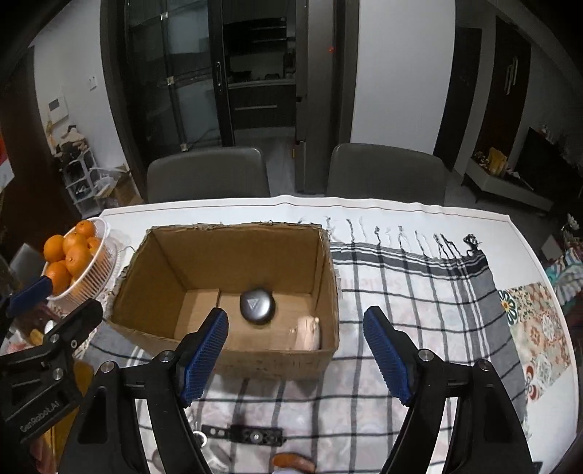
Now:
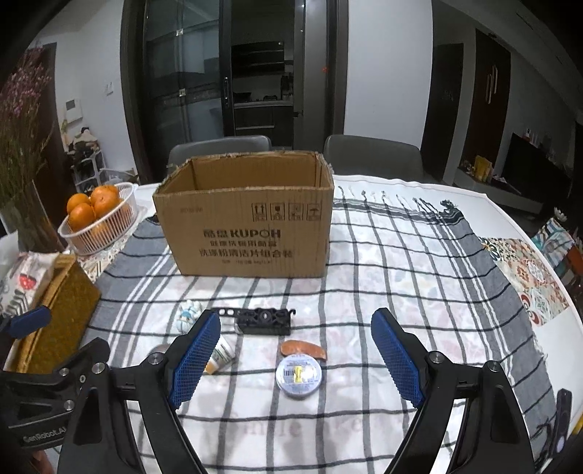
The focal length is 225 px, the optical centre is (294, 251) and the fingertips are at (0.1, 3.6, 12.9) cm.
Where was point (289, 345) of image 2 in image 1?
[280, 457]
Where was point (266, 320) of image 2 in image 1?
[257, 441]
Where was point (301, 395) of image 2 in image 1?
out of view
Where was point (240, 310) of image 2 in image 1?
[230, 429]
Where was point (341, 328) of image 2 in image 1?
[333, 439]
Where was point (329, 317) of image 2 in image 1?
[322, 428]
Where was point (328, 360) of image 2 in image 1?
[317, 470]
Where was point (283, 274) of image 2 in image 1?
[275, 376]
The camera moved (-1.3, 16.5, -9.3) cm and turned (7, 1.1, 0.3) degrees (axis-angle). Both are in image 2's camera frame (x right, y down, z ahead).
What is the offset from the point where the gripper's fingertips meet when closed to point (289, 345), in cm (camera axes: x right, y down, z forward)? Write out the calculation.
Same point in image 1: (280, 457)
Lens distortion: too large to triangulate
Depth by eye ≈ 24.7 cm
Right of the camera ≈ -0.6 cm
Down from the camera ≈ 11.0 cm
Offset = (right, down, depth) - fingertips = (-0.6, 11.0, 24.7) - (0.1, 3.6, 12.9) = (-0.7, 7.4, 11.8) cm
Between the fingers? no
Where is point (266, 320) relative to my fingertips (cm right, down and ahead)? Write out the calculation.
Same point in image 1: (257, 441)
Lens distortion: too large to triangulate
Depth by eye ≈ 25.7 cm
Right of the camera ≈ -3.3 cm
Down from the camera ≈ 8.2 cm
Offset = (right, down, depth) - fingertips = (-3.3, 8.2, 25.7) - (0.1, 3.6, 12.9) = (-3.4, 4.6, 12.8) cm
Between the fingers? no
